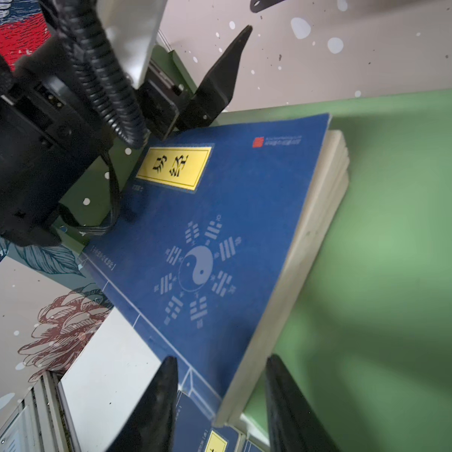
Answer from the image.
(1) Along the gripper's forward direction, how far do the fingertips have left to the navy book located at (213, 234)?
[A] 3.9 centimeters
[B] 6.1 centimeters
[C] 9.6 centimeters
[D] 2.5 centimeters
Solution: B
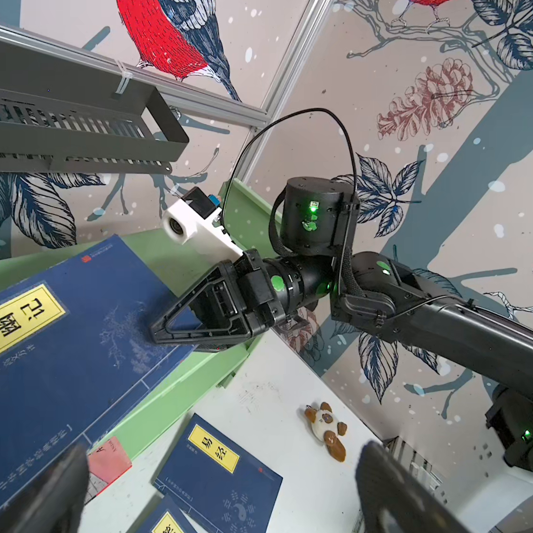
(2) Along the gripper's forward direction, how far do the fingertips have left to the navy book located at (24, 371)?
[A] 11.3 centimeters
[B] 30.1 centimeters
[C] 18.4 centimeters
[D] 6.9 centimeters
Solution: A
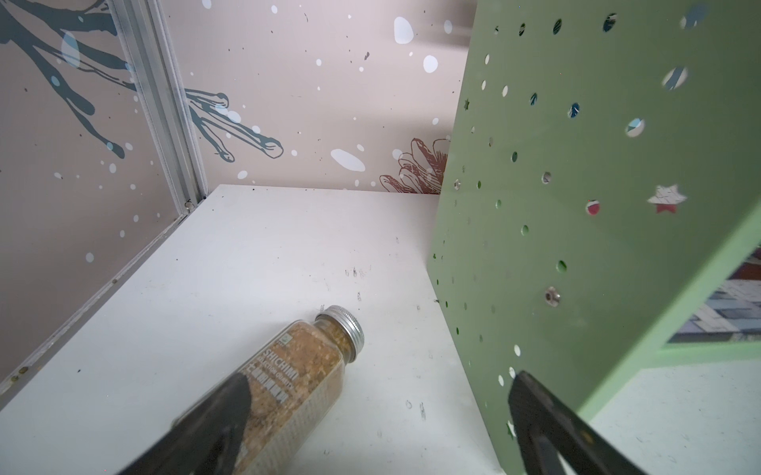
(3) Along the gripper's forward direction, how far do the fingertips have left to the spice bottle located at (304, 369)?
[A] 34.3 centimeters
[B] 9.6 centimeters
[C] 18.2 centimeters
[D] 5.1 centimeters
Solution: D
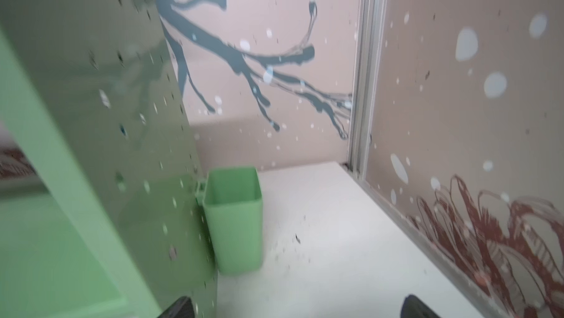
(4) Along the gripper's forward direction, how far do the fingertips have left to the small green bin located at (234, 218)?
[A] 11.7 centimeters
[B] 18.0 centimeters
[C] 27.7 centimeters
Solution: A
